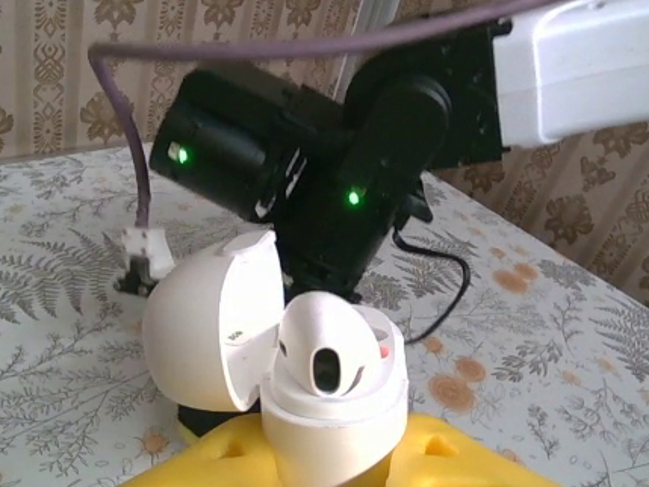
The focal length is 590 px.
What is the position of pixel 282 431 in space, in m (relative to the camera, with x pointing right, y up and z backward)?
(-0.005, -0.024, -0.077)

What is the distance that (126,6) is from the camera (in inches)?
24.55

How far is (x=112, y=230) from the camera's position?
0.54 m

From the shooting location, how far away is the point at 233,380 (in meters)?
0.08

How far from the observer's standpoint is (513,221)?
0.86m

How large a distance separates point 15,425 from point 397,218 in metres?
0.26

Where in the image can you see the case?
(339, 440)

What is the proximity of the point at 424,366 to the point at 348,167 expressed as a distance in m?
0.29

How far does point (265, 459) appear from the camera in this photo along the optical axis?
7.5 cm

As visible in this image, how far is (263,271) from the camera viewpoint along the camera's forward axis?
0.303 feet

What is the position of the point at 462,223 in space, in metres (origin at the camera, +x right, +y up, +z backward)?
(0.174, 0.026, -0.746)

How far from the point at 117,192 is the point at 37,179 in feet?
0.25

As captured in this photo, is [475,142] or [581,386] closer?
[475,142]

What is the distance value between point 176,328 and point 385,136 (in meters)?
0.19

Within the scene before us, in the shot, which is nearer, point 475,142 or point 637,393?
point 475,142

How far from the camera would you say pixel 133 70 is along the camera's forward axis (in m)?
0.68

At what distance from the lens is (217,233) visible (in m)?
0.58

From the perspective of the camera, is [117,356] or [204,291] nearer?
[204,291]
